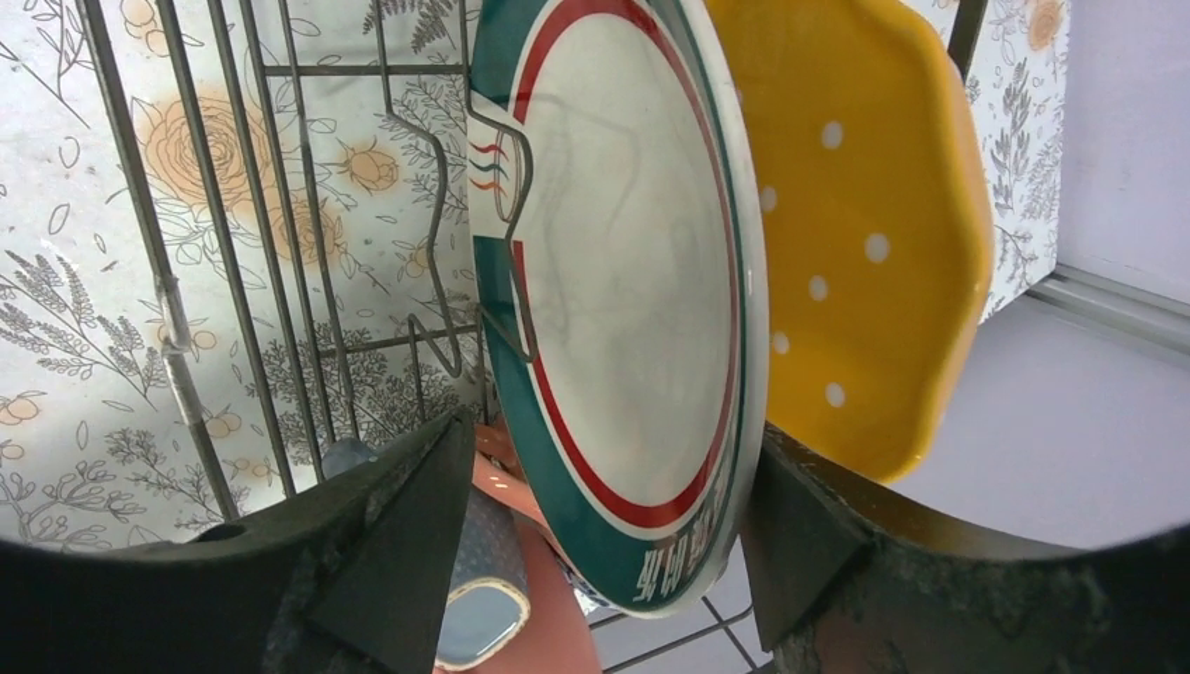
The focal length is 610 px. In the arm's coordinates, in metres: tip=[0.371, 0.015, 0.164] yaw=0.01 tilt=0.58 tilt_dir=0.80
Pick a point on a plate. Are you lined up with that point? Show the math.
Plate: at (633, 403)
Where the gripper would land: (455, 237)
Gap right in the picture ≈ 0.023 m
Gap up in the picture ≈ -0.016 m
Picture right, in the arm's axes = (cos(yaw), sin(yaw)) = (cos(0.01), sin(0.01)) = (1.000, 0.010)
Picture up, in the arm's axes = (-sin(yaw), cos(yaw)) = (-0.010, 1.000)
Move = gap right × picture right + gap up × picture up = 0.023 × (1.000, 0.010) + (-0.016) × (-0.010, 1.000) = (0.023, -0.016) m
Goal = tip + move = (0.371, 0.015) + (0.023, -0.016) = (0.394, -0.001) m
Distance to move = √(0.023² + (-0.016)²) = 0.028 m
Lined up (within 0.02 m)? 0.028 ≥ 0.02, so no
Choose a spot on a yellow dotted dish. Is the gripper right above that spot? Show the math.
Yellow dotted dish: at (853, 101)
Where the gripper would land: (455, 237)
Gap right in the picture ≈ 0.081 m
Gap up in the picture ≈ 0.068 m
Picture right, in the arm's axes = (cos(yaw), sin(yaw)) = (cos(0.01), sin(0.01)) = (1.000, 0.010)
Picture up, in the arm's axes = (-sin(yaw), cos(yaw)) = (-0.010, 1.000)
Move = gap right × picture right + gap up × picture up = 0.081 × (1.000, 0.010) + 0.068 × (-0.010, 1.000) = (0.080, 0.069) m
Goal = tip + move = (0.371, 0.015) + (0.080, 0.069) = (0.451, 0.084) m
Distance to move = √(0.080² + 0.069²) = 0.106 m
Lined up (within 0.02 m)? 0.106 ≥ 0.02, so no
